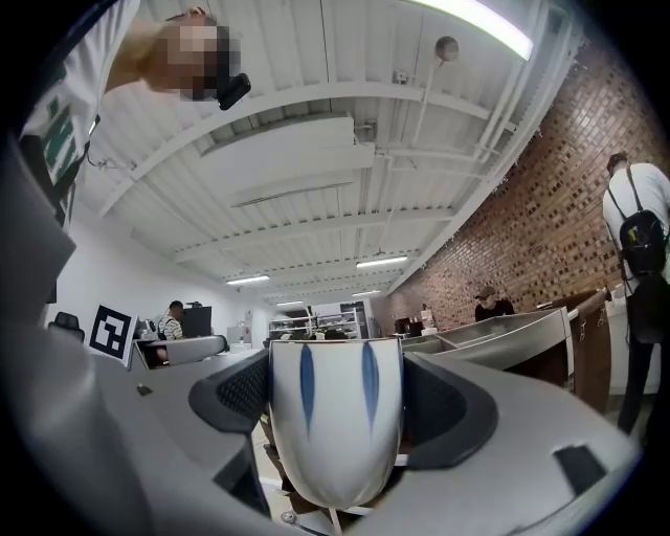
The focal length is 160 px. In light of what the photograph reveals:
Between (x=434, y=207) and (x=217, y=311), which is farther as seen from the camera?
(x=217, y=311)

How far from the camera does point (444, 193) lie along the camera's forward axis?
2.165 m

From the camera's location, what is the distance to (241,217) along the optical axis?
2.145 metres

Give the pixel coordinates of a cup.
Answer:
(336, 419)

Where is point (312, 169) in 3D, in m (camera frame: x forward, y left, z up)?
(1.340, 0.232, 0.949)

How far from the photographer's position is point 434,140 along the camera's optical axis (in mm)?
1348

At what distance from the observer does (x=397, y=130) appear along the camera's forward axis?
4.213ft

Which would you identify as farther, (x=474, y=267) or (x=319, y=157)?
(x=474, y=267)

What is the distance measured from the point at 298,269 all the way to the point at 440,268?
3.437m

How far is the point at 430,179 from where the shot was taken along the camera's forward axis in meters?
1.917

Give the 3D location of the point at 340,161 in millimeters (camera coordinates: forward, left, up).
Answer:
(1301, -36, 999)

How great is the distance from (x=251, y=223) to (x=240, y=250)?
0.934 meters

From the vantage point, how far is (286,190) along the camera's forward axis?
1.564 meters

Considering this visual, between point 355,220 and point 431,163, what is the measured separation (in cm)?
137.7

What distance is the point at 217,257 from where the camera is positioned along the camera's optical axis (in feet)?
9.853

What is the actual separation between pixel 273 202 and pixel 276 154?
94.1 centimetres

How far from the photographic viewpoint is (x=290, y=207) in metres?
2.161
